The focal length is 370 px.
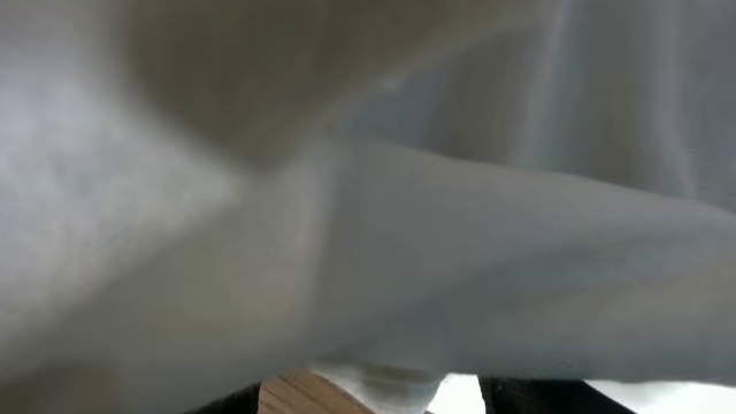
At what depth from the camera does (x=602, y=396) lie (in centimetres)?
5.8

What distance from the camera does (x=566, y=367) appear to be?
2.57 inches

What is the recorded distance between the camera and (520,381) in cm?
7.0
